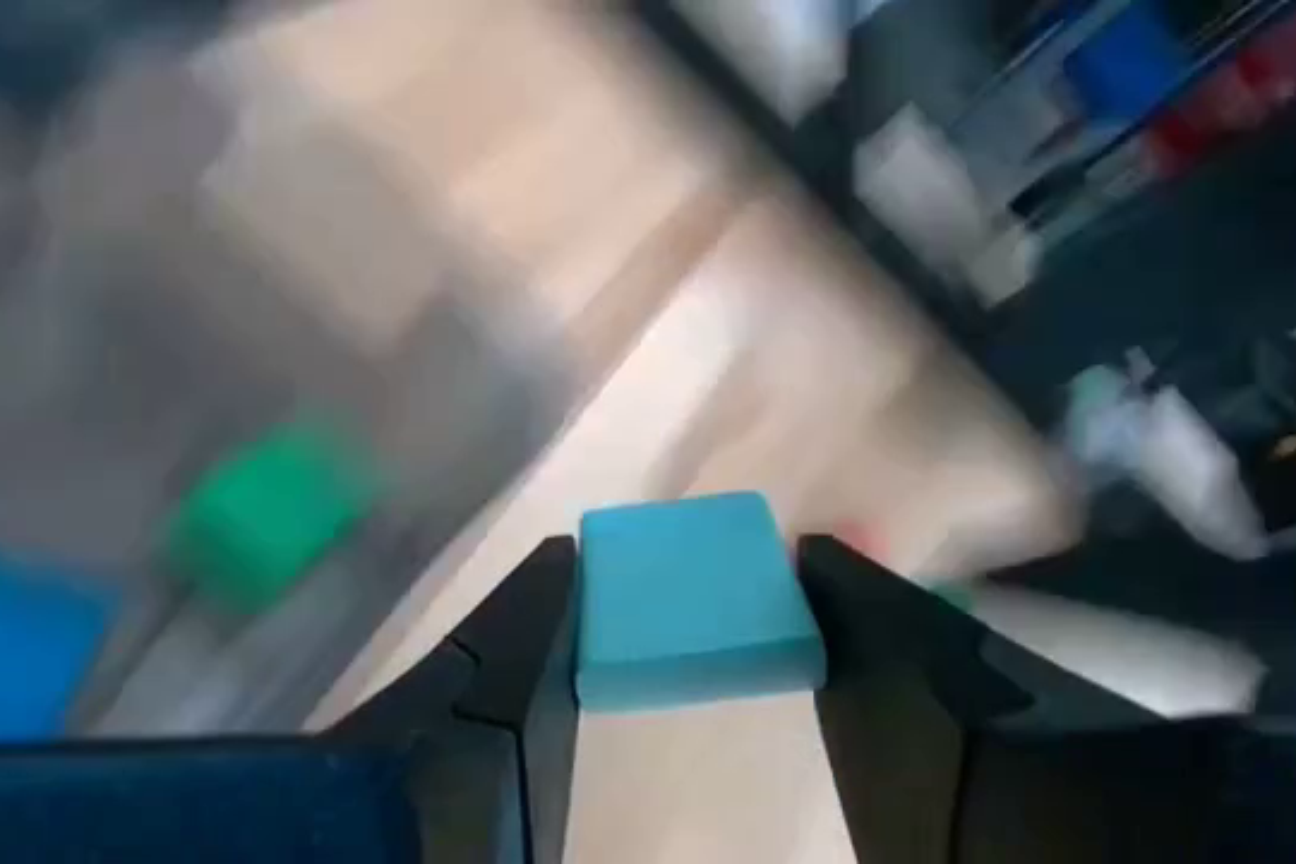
Which appears later when sweeping across the photo from right to left, the green block at (243, 543) or the blue block at (702, 634)?
Options: the blue block | the green block
the green block
Is there more horizontal room between the green block at (243, 543) and the left edge of the photo than between it and the right edge?
Options: no | yes
no
